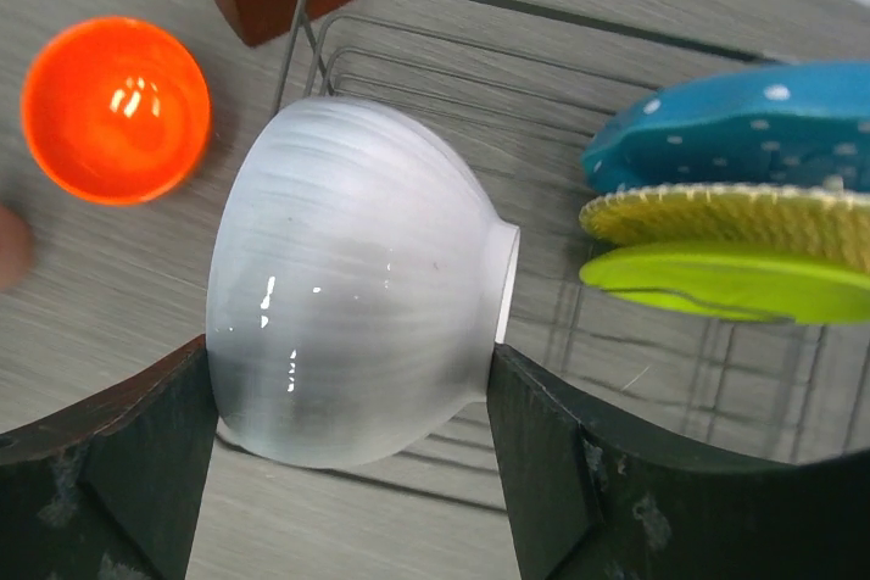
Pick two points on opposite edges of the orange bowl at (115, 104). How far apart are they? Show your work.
Actual size ≈ 11.1 cm
Opposite edges: (21, 111), (210, 111)
Size in the image = 210 - 21 = 189 px
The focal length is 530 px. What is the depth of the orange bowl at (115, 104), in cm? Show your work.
Distance from the camera = focal length · actual size / size in the image = 530 · 11.1 / 189 = 31.1 cm
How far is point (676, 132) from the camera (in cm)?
23.7
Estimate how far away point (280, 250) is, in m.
0.119
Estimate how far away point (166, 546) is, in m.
0.104
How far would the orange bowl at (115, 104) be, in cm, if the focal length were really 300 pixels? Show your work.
Distance from the camera = focal length · actual size / size in the image = 300 · 11.1 / 189 = 17.6 cm
